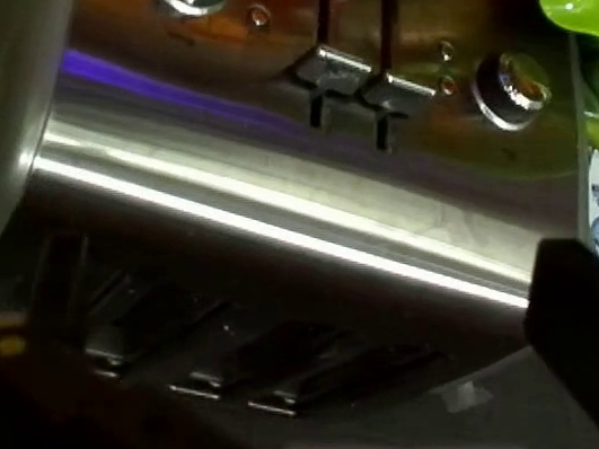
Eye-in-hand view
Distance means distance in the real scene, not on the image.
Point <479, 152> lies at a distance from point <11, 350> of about 31.3 cm.
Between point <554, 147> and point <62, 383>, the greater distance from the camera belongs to point <554, 147>.
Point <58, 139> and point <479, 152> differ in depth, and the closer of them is point <58, 139>.
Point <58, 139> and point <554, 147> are 23.9 cm apart.
